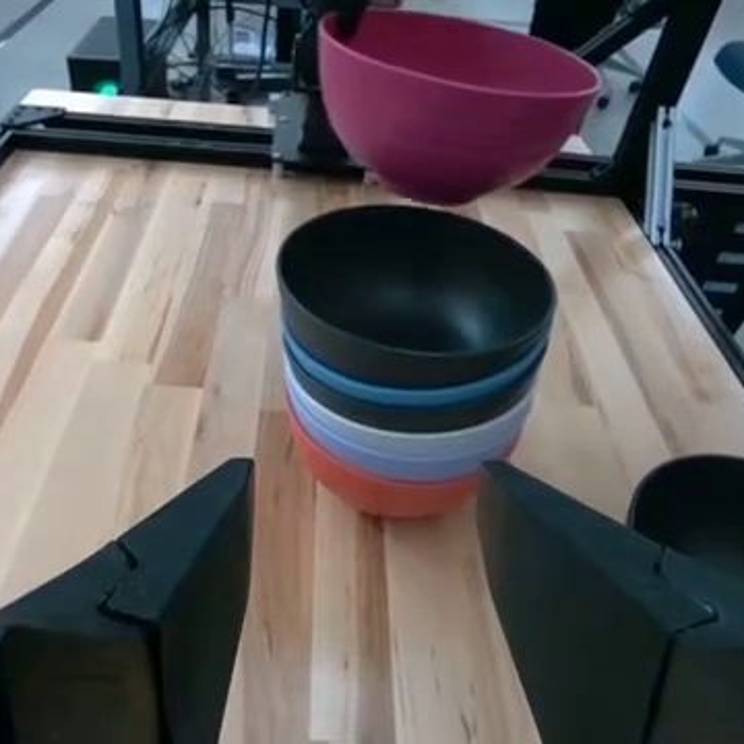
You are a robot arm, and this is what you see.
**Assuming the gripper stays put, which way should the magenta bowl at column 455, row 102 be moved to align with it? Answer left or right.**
left

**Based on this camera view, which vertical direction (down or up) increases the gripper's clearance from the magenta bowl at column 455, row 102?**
down

